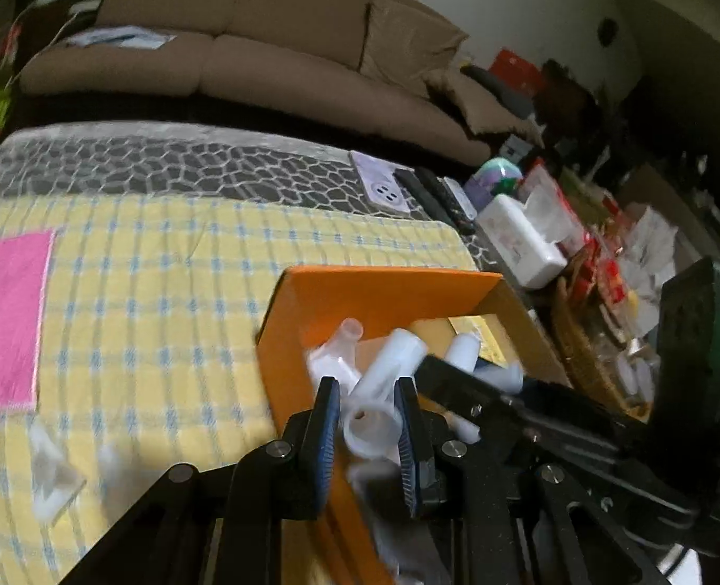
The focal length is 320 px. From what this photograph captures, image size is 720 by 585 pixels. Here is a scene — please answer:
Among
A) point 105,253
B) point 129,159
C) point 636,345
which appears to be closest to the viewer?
point 105,253

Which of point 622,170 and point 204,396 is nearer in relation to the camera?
point 204,396

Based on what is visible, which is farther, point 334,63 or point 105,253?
point 334,63

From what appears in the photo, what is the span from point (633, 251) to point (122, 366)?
1.697 metres

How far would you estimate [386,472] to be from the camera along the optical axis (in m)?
0.133

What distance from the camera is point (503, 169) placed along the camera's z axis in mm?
630

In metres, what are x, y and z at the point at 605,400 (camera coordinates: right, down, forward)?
(0.380, 0.163, 0.377)

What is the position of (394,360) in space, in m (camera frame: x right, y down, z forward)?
(0.015, 0.029, 0.139)

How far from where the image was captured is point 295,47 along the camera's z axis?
1.090 m

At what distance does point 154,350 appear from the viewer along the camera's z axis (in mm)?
203

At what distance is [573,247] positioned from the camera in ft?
1.661

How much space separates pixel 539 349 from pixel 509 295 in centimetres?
6.5

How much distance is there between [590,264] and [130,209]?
0.677m

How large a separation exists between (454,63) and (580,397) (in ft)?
6.369

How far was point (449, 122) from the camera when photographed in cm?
121.7

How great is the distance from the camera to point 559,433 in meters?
0.086

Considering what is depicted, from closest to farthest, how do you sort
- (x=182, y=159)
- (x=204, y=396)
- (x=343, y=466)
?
(x=343, y=466) → (x=204, y=396) → (x=182, y=159)

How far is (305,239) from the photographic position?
357 mm

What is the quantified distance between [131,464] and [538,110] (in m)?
2.555

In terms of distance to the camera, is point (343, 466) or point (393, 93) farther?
point (393, 93)

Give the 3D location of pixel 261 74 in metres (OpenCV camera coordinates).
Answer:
(-0.287, -0.637, 0.762)

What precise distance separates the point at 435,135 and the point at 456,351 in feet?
3.957

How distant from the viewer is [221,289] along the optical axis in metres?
0.268
